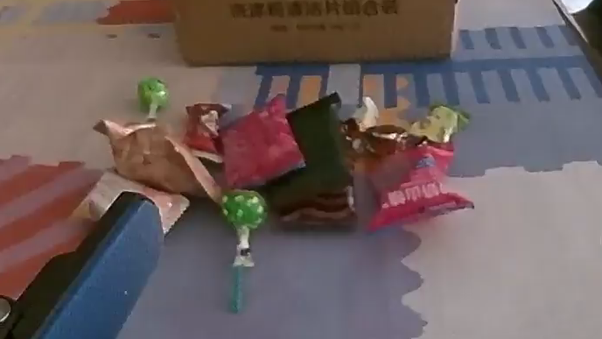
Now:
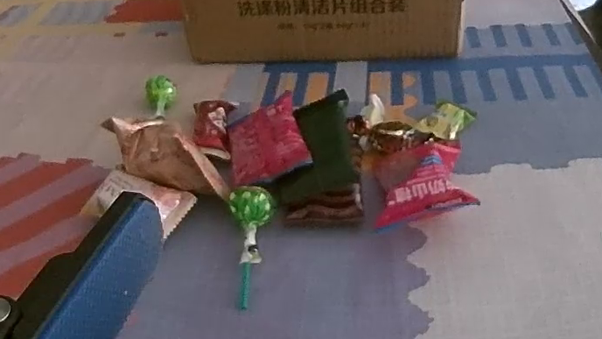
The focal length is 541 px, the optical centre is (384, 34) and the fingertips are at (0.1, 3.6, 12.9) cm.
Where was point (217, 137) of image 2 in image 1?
[209, 139]
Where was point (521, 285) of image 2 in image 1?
[516, 287]
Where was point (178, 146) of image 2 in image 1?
[169, 149]
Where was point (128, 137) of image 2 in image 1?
[120, 139]
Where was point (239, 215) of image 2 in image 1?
[232, 218]
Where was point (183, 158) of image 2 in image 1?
[175, 161]
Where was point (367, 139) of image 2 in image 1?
[361, 142]
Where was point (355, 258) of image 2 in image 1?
[349, 261]
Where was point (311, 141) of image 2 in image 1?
[305, 144]
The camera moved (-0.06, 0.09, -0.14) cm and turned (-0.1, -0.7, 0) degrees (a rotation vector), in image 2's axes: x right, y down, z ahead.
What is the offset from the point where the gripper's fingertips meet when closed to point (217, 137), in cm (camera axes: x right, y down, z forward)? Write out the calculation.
In image 1: (209, 139)
Lens distortion: small
With the camera's turn undone = (209, 139) rotated by (0.1, 0.7, 0) degrees = (216, 138)
Parallax in x = 216 - 217 = -1 px, too small to triangulate
Estimated depth: about 34.6 cm
Right of the camera: about -11.2 cm
Down from the camera: about 6.8 cm
From the fingertips = (right, down, depth) - fingertips = (-11.2, 6.8, 34.6) - (0.1, 3.6, 12.9) = (-11.3, 3.2, 21.7) cm
Between the fingers? no
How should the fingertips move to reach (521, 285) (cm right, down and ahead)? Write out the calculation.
In image 1: (516, 287)
Lens distortion: too large to triangulate
Estimated depth: about 25.5 cm
Right of the camera: about 7.1 cm
Down from the camera: about 13.1 cm
From the fingertips = (right, down, depth) - fingertips = (7.1, 13.1, 25.5) - (0.1, 3.6, 12.9) = (7.0, 9.5, 12.6) cm
Between the fingers? no
